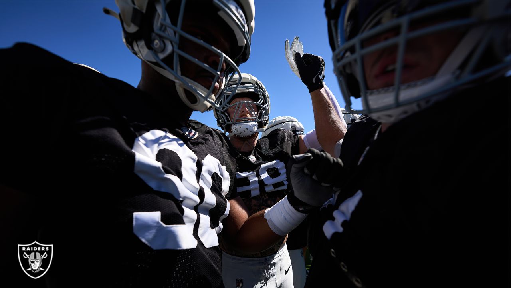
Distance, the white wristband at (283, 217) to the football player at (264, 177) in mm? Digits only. 324
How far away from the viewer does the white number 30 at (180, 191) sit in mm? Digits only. 585
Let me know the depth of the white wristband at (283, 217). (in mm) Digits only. 788
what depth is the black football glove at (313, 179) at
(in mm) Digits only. 673
